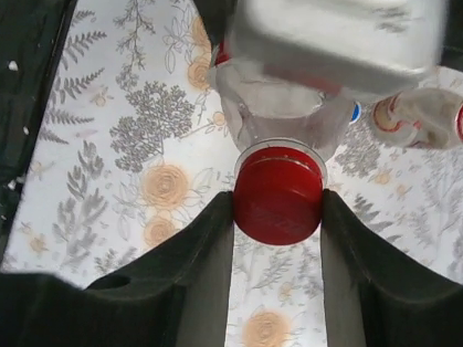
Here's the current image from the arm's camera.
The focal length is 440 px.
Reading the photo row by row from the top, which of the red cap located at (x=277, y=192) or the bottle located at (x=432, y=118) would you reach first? the bottle
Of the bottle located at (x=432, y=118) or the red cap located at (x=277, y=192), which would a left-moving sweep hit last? the red cap
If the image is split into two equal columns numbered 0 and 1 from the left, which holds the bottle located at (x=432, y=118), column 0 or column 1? column 1
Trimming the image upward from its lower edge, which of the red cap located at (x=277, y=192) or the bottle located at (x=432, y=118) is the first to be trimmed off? the red cap
